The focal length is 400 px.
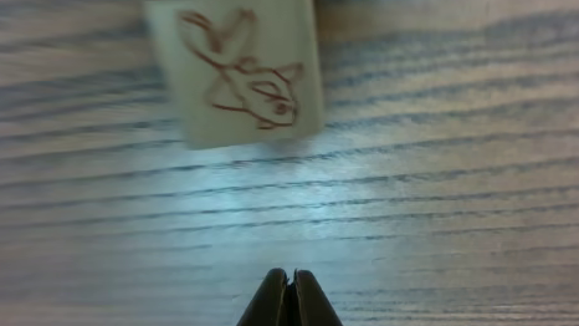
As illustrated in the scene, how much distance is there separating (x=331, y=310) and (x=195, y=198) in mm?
65

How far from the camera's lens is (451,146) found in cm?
11.8

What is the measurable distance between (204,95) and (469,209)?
9.4cm

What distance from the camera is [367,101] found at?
11.1 centimetres

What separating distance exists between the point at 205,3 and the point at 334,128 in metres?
0.056

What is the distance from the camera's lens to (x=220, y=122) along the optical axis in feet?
0.265

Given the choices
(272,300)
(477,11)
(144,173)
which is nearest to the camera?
(272,300)

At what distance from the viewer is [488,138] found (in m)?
0.118

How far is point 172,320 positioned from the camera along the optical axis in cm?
15.0

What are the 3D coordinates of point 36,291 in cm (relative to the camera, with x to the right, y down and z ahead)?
(-8.9, 4.5, 14.2)

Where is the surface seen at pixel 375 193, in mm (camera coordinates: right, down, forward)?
(27, 9, 125)

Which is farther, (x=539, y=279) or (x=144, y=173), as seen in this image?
(x=539, y=279)

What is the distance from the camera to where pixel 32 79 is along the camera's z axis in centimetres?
10.7

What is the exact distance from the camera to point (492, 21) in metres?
0.102

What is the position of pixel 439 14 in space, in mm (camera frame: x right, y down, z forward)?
(38, -38, 101)

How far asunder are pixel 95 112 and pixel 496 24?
111 mm

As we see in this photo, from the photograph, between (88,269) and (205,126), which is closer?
(205,126)

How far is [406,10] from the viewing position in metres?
0.100

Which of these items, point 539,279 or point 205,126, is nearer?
point 205,126

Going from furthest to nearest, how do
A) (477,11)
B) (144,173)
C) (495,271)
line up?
(495,271), (144,173), (477,11)

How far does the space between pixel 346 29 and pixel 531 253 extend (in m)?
0.100

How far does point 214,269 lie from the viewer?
5.46 inches

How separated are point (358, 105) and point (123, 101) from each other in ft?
0.213
